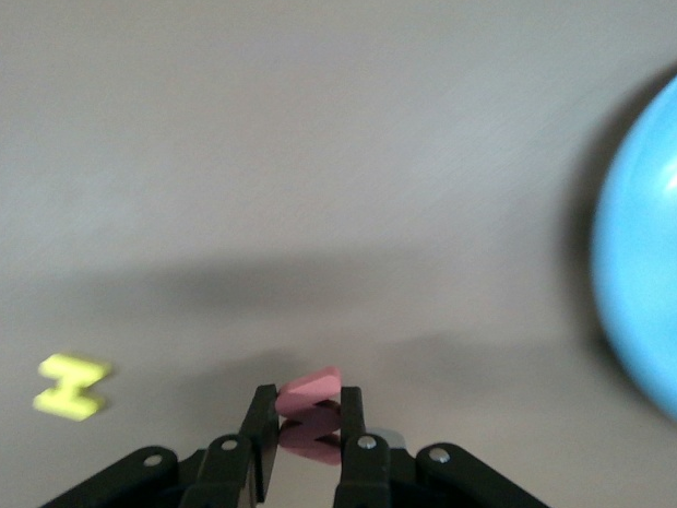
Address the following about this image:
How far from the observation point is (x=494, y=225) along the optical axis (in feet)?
0.699

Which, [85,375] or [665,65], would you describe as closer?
[665,65]

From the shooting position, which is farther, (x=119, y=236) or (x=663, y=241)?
(x=119, y=236)

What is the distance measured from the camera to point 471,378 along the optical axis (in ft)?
0.725

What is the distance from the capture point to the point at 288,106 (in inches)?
8.48

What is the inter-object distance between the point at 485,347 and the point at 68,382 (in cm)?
22.6

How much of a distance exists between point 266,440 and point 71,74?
0.702 ft

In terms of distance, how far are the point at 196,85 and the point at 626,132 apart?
0.216m

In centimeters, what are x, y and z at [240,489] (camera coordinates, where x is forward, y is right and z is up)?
(9.2, -2.1, -5.2)

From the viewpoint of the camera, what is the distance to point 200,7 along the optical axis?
0.214 metres

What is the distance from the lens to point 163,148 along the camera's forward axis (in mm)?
222

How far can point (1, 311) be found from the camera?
0.237 metres

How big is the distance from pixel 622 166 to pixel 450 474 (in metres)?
0.157

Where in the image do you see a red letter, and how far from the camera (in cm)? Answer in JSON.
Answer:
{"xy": [309, 389], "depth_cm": 14.9}

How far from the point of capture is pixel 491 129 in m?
0.209

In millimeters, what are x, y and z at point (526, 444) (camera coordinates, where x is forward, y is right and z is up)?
(222, 100, -100)

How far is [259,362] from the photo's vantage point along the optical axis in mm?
228
